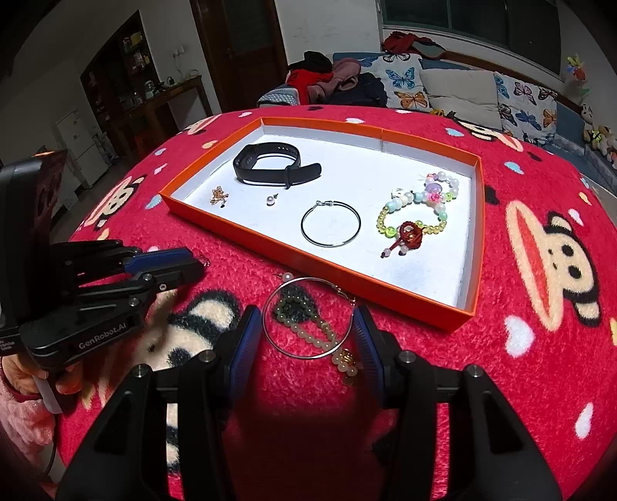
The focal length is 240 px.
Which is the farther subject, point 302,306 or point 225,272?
point 225,272

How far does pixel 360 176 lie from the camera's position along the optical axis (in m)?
0.229

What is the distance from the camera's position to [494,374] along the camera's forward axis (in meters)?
0.099

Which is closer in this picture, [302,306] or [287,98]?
[302,306]

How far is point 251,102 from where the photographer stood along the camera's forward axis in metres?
2.076

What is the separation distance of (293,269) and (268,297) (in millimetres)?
28

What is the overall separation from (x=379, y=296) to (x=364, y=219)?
79 mm

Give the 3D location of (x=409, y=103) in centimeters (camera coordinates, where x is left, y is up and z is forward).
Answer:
(-63.5, 93.9, 119.1)

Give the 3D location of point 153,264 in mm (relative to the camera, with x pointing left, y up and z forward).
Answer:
(122, -11, 156)

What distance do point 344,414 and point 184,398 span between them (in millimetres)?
89

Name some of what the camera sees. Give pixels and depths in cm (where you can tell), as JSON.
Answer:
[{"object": "green bead bracelet", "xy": [308, 335]}, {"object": "pearl earring", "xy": [287, 276], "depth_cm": 16.3}, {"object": "large hoop earring", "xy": [308, 356]}, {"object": "pink sleeve", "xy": [26, 421]}]

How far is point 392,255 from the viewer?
16.6cm

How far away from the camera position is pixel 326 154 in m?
0.264

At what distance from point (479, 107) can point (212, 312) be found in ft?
5.926

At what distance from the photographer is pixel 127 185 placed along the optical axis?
0.353 meters

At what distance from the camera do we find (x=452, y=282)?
14.4 centimetres

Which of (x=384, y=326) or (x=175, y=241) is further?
(x=175, y=241)

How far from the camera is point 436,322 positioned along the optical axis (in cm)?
12.3
